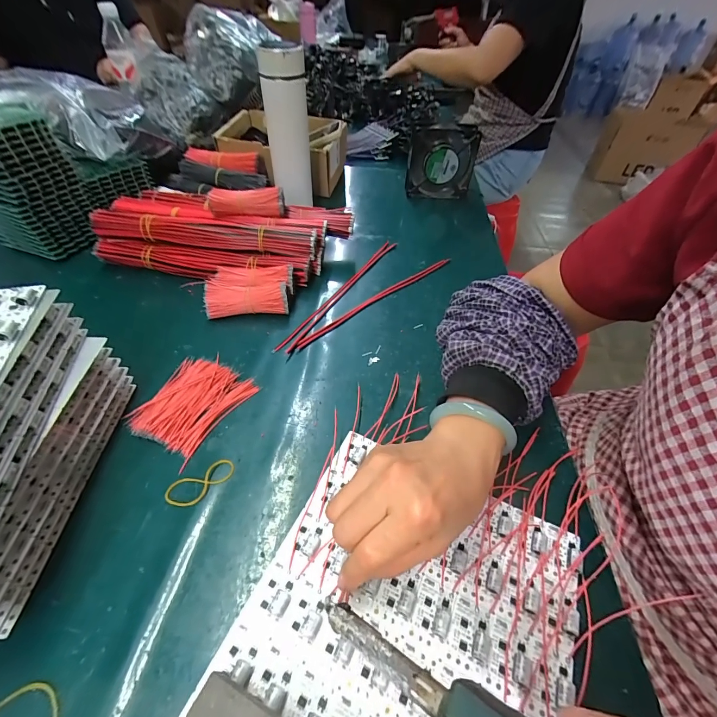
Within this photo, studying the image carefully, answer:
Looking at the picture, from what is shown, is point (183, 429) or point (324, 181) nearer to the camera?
point (183, 429)

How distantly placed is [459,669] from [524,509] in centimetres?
12.2

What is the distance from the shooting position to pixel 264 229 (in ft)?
1.556

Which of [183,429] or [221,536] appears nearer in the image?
[221,536]

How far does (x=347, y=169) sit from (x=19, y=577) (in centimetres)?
86.8

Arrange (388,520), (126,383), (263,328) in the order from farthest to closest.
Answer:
(263,328) > (126,383) > (388,520)

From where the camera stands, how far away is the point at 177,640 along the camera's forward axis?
8.73 inches

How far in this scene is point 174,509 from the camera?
0.906ft

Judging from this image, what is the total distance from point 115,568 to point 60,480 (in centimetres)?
7.9

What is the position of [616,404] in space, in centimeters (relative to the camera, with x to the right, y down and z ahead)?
(29.6, 5.3, 39.4)

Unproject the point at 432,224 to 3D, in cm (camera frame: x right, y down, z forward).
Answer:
(16.2, -29.2, 75.0)

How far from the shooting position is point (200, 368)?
0.368 m

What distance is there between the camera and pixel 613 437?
34.1 cm

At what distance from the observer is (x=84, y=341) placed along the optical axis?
12.16 inches

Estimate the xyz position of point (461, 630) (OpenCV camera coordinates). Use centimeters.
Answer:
(6.9, 18.1, 22.9)

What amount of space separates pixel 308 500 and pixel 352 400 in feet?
0.361

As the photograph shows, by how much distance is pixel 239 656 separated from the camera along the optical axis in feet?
0.708

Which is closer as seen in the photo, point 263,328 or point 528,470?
point 528,470

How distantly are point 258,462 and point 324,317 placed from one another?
8.09 inches

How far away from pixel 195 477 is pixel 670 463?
1.118 feet

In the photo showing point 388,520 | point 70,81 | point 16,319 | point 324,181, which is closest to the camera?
point 388,520

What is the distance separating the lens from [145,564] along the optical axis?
0.824 feet

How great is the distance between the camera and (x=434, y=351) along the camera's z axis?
410 mm
